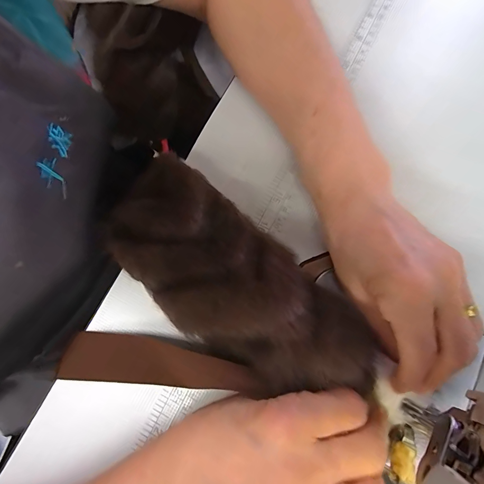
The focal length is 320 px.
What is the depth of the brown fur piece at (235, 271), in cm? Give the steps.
Endpoints: (125, 193), (397, 423)
True size ~ 21.3 cm
Size in pixels = sqrt((397 - 125)**2 + (423 - 193)**2) = 356 px
Depth = focal length * true size / size in pixels = 320 * 21.3 / 356 = 19.1 cm
